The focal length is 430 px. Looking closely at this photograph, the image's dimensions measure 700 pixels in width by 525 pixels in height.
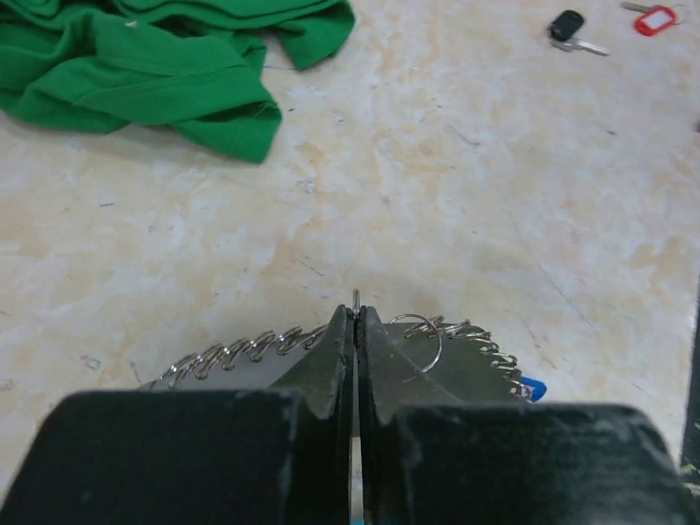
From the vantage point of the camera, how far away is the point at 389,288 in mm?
254

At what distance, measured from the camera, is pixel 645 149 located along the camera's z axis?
0.33 m

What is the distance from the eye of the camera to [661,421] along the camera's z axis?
247mm

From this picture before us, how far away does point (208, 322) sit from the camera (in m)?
0.23

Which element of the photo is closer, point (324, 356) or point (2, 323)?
point (324, 356)

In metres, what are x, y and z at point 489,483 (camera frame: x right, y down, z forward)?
(0.009, 0.016, 0.030)

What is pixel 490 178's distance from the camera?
297mm

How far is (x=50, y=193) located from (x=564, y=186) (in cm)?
33.3

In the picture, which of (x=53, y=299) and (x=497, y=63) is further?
(x=497, y=63)

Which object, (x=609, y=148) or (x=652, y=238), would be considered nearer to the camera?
(x=652, y=238)

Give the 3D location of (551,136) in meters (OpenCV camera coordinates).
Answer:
(0.149, -0.096, 0.323)

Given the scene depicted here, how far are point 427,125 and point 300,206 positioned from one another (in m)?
0.12

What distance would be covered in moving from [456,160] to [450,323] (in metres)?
0.12

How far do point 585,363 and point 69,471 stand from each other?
0.28 m

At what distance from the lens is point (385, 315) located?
9.71 inches

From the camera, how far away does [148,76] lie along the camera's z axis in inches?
8.74

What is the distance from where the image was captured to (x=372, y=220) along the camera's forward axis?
0.27 metres

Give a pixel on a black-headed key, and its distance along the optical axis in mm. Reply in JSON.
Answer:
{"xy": [569, 26], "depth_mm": 371}

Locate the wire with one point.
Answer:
[224, 354]

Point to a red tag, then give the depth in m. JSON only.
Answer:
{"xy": [655, 20], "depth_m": 0.401}
